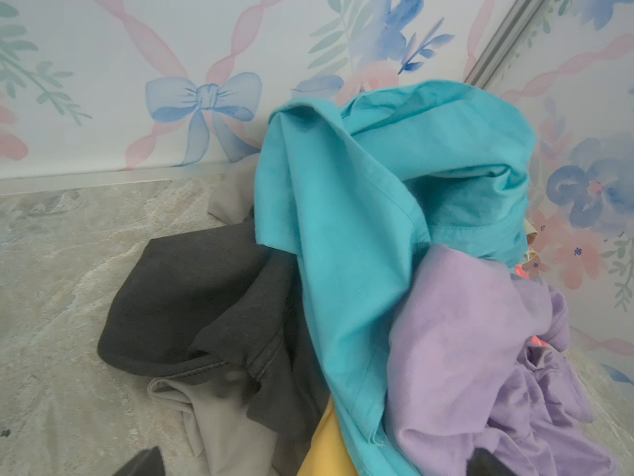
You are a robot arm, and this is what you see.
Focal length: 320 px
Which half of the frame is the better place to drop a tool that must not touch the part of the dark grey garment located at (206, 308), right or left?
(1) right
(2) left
(1) right
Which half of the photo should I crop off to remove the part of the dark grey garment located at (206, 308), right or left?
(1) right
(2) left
(2) left
